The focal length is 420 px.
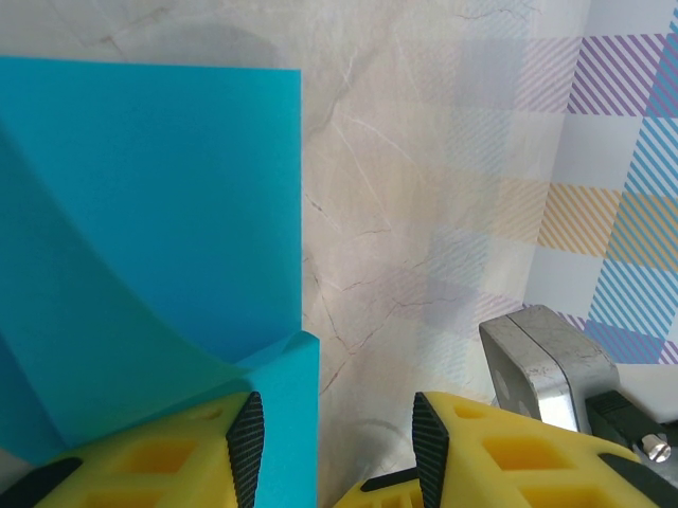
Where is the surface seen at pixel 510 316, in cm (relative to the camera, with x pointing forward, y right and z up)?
(13.9, 5.9, -2.1)

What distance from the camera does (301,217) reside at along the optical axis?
0.337ft

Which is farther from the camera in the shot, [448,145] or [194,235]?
[448,145]

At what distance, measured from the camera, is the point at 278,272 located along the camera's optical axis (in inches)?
3.91

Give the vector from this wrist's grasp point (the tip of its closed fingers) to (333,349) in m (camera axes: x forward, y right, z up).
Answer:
(0.040, -0.001, 0.005)

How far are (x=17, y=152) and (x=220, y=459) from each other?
51 millimetres

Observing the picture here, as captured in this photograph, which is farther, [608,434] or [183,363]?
[608,434]

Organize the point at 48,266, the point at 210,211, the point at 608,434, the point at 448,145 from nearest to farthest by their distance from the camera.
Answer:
the point at 48,266
the point at 210,211
the point at 608,434
the point at 448,145

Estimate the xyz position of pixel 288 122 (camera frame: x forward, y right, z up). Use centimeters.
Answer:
(9.0, -1.0, 2.9)

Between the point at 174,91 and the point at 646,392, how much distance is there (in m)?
0.12

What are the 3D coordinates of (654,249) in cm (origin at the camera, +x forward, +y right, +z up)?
(49.7, 38.8, 0.7)

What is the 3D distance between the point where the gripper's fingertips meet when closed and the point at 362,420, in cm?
8.4

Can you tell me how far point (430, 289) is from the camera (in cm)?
20.2

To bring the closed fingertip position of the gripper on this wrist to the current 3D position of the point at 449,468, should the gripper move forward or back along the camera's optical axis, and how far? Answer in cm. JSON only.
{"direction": "back", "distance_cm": 2.7}

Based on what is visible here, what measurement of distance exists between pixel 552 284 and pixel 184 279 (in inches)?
23.31

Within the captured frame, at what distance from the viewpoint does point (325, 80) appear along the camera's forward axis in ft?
0.32

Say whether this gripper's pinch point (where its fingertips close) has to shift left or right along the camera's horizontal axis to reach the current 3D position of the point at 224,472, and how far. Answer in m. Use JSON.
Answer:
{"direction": "left", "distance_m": 0.018}

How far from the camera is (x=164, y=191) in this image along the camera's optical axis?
6.9 cm

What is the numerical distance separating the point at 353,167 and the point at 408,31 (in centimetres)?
4.7

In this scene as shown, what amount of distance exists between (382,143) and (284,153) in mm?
47

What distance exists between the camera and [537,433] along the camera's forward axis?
0.223 feet

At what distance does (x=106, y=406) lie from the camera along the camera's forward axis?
0.220 feet

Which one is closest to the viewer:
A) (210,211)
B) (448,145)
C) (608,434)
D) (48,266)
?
(48,266)

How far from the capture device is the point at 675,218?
1.570ft

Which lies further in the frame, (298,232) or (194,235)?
(298,232)

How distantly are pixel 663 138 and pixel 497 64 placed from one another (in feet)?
1.29

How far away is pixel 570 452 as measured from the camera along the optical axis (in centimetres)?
6.2
